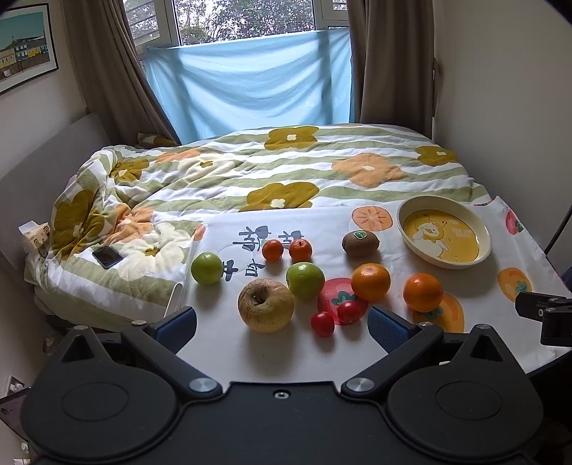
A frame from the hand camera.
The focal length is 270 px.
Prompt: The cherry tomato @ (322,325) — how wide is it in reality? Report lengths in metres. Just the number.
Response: 0.031

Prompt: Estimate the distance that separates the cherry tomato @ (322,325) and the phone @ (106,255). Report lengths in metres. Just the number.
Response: 0.829

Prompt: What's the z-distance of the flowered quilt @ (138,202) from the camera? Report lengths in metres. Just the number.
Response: 1.035

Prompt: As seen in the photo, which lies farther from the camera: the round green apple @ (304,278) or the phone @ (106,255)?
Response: phone

